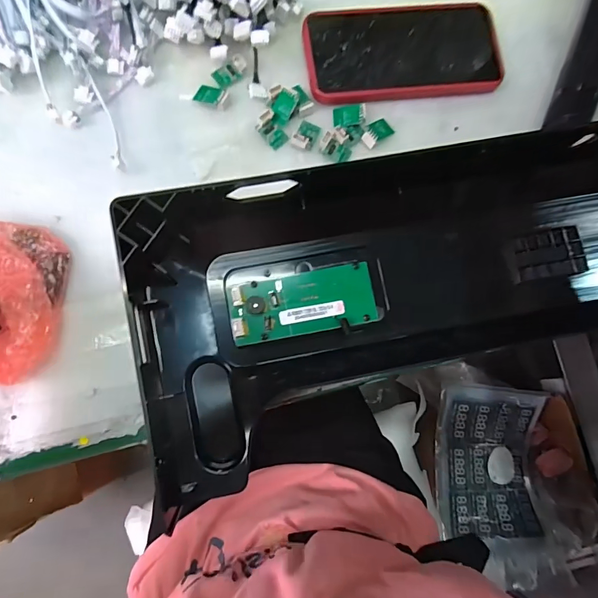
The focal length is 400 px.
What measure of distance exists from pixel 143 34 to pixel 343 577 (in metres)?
0.453

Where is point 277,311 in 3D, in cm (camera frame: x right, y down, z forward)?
(-1.8, 1.1, 30.2)

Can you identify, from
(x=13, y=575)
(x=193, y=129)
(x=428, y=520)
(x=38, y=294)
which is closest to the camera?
(x=38, y=294)

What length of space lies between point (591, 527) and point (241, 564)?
2.958ft

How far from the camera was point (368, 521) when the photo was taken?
382mm

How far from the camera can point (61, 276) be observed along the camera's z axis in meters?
0.290

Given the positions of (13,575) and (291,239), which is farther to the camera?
(13,575)

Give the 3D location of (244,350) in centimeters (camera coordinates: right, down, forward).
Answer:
(-4.2, 4.0, 29.8)

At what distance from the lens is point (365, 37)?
449 mm

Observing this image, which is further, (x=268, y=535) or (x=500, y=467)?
(x=500, y=467)

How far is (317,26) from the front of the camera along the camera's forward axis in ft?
1.418

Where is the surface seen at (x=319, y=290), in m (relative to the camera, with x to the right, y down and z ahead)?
(0.015, -0.005, 0.314)

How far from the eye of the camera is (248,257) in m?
0.319

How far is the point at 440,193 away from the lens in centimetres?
32.8

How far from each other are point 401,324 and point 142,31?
0.320 m

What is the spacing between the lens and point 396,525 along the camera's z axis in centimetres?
39.9

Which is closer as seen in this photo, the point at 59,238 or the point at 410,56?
the point at 59,238

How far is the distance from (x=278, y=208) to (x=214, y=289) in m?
0.082

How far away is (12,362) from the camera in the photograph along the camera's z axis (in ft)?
0.830

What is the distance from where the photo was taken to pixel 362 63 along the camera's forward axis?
0.479 m

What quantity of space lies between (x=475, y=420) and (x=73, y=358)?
832 millimetres

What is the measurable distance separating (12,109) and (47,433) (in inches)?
10.12

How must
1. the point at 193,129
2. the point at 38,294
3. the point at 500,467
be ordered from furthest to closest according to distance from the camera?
the point at 500,467 > the point at 193,129 > the point at 38,294
